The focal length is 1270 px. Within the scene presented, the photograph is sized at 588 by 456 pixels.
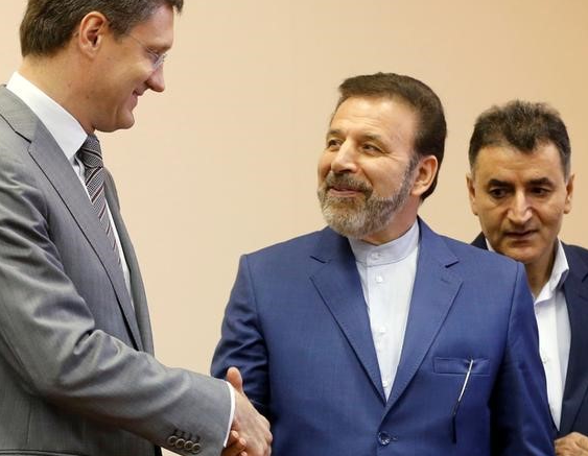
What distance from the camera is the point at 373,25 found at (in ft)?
15.9

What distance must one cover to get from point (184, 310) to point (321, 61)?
1.08 metres

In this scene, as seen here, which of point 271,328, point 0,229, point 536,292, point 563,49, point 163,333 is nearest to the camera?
point 0,229

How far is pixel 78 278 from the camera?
232 cm

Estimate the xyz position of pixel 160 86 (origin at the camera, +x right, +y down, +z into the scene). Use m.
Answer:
(-0.27, -0.29, 2.58)

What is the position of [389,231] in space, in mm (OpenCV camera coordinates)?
(221, 7, 2964)

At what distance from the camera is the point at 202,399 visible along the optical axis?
2.29 metres

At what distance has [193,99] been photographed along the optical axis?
175 inches

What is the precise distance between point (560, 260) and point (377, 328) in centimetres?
76

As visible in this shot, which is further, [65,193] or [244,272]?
[244,272]

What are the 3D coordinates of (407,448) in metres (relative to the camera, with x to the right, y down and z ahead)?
(0.24, 0.46, 2.69)

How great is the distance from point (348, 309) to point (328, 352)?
0.11m

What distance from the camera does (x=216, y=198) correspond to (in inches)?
177

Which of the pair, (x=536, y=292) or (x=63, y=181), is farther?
(x=536, y=292)

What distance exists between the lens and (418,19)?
496 centimetres

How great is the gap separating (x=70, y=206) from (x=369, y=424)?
2.67 feet

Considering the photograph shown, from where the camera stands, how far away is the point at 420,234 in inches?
119

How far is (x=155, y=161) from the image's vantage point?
438 cm

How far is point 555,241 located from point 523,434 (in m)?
0.77

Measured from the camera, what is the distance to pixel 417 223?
306cm

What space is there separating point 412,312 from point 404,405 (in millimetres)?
219

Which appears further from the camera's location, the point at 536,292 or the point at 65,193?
the point at 536,292

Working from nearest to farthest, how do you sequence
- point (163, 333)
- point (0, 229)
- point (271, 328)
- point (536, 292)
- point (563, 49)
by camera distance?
point (0, 229), point (271, 328), point (536, 292), point (163, 333), point (563, 49)
